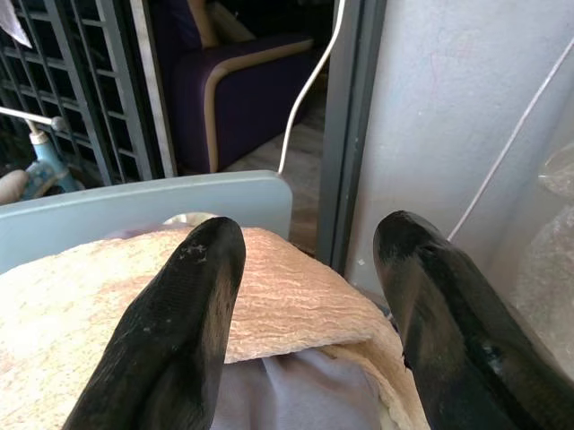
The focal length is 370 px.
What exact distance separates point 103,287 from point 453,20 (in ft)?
2.261

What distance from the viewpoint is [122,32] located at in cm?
102.4

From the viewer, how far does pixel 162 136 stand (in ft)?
4.115

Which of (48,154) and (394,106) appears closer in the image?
(394,106)

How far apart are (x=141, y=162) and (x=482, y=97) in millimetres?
987

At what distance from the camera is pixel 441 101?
70.9cm

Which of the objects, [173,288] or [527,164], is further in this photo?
[527,164]

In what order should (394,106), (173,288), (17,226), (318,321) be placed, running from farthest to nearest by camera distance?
(394,106) → (17,226) → (318,321) → (173,288)

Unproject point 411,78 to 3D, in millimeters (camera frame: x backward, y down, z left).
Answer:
(-718, -271, -239)

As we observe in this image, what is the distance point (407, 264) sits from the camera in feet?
0.266

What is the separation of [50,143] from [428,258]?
1.399 m

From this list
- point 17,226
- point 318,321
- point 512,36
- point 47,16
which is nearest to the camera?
point 318,321

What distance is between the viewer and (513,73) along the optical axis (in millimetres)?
623

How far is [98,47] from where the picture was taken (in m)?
1.078

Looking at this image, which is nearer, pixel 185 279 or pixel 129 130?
pixel 185 279

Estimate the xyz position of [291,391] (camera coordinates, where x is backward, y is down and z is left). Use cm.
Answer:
(-19.0, 9.3, -0.1)

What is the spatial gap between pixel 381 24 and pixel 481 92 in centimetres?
22.3

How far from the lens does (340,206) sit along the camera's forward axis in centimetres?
90.7

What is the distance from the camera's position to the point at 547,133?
62.6 centimetres

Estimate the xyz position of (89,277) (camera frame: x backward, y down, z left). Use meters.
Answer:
(-0.245, 0.042, 0.137)

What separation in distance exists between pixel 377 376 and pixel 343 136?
0.650 metres

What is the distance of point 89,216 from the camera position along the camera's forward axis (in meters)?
0.407

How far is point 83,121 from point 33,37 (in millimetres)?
280
